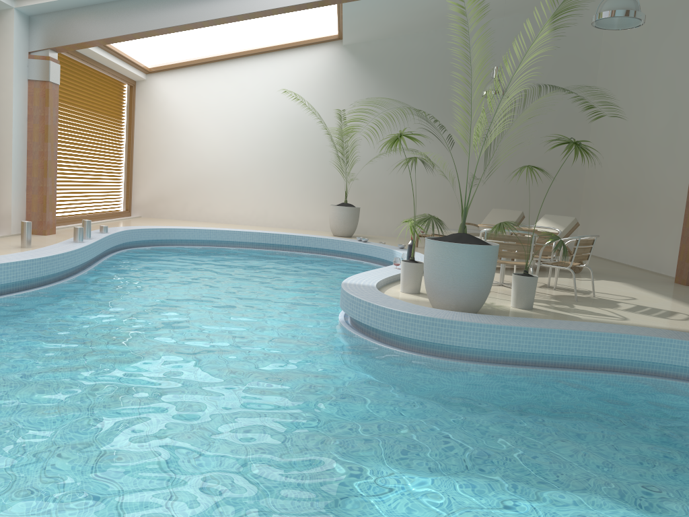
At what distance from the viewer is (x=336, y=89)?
43.6 ft

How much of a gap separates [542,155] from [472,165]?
159 centimetres

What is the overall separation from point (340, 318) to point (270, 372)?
1905 millimetres

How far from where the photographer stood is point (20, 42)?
817 cm

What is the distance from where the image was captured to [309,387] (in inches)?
152

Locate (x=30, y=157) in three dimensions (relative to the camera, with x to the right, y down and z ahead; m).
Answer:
(-4.50, -1.45, 8.56)

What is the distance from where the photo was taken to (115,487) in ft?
8.06

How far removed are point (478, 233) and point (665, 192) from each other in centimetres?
318

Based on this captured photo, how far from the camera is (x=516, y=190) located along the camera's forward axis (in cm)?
1357

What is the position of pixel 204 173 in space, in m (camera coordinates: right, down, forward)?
(-3.18, -1.93, 13.51)

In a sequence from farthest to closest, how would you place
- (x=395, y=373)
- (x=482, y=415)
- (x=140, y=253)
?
(x=140, y=253), (x=395, y=373), (x=482, y=415)

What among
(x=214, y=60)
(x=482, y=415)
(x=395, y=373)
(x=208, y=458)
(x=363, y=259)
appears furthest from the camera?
(x=214, y=60)

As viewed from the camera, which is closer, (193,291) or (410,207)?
(193,291)

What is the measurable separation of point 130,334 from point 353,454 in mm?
2548

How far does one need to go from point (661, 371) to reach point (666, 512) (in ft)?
8.01

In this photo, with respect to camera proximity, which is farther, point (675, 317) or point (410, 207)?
point (410, 207)

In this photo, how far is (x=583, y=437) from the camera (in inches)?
133

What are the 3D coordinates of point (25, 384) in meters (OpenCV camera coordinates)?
(-1.88, 0.74, 3.52)

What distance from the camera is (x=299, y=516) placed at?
2.35m

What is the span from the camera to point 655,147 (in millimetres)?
10552

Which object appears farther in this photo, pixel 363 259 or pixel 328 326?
pixel 363 259

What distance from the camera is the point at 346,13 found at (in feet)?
35.3

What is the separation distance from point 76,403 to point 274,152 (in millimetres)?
10653
